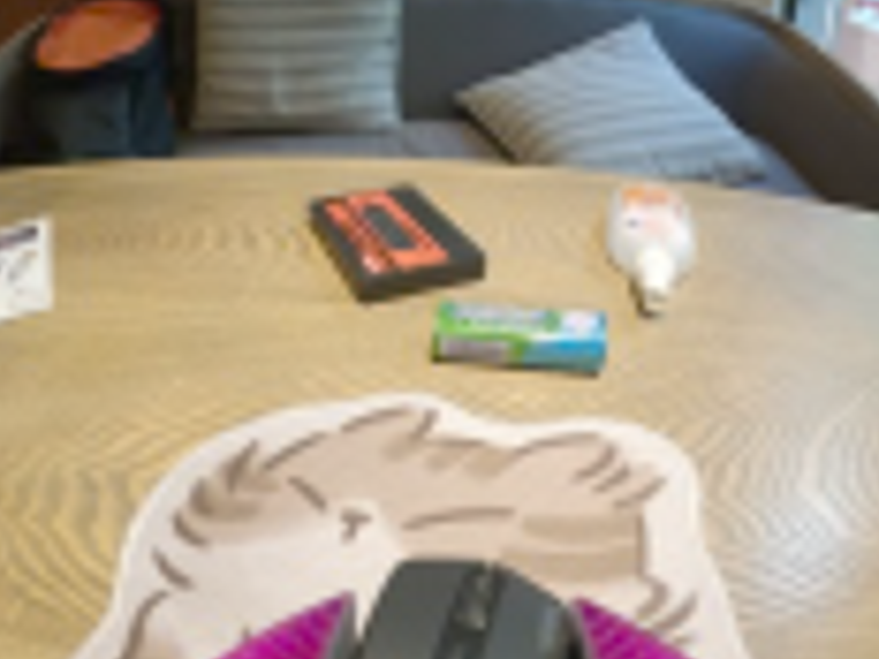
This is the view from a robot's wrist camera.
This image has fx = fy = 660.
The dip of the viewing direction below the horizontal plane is 35°.
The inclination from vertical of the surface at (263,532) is 90°.
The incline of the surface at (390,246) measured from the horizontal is 2°.
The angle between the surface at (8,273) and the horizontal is 0°.
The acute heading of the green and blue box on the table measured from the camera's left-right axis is 8°.
